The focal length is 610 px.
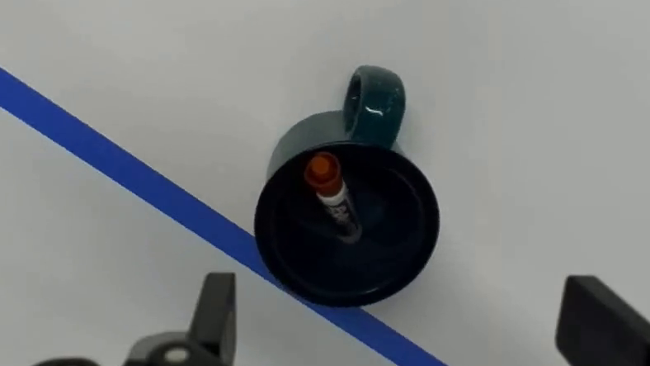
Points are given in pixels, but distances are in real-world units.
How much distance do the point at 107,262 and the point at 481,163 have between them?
0.28m

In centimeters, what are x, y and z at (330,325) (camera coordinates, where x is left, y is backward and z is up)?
(-0.4, -46.8, -11.2)

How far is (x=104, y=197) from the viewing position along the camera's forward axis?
423 mm

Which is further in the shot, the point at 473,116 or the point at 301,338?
the point at 301,338

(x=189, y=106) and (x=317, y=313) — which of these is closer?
(x=189, y=106)

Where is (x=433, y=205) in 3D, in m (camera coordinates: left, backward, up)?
(-0.060, -0.341, -0.013)

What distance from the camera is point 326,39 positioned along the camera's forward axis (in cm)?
39.4

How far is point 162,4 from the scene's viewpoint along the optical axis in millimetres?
381

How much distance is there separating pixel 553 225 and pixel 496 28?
0.482 feet

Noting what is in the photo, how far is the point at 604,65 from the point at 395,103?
0.16 meters

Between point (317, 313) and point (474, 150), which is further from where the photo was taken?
point (317, 313)

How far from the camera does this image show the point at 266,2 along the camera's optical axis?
0.38 meters

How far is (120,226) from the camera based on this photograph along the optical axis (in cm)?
43.1

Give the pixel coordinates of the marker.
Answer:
(330, 187)

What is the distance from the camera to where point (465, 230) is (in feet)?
1.46

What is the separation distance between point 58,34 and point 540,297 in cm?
38.9

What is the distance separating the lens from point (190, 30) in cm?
38.7

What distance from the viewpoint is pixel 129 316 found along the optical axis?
457mm
